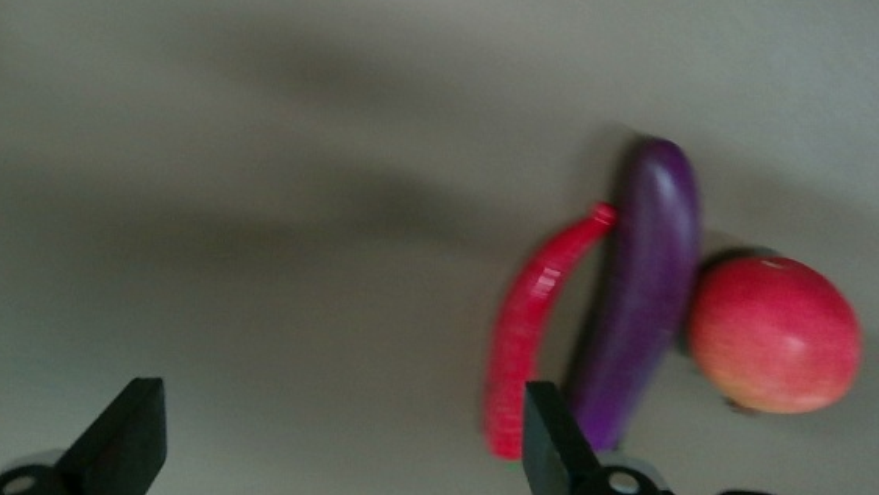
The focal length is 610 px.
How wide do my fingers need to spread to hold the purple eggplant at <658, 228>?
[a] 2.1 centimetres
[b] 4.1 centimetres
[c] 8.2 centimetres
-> b
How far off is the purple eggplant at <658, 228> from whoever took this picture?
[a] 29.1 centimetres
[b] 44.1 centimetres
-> a
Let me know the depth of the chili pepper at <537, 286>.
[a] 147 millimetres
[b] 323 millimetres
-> b
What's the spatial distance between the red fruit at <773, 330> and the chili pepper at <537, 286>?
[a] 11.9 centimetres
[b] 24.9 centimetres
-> a
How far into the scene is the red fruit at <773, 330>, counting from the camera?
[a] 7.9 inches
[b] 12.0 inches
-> b
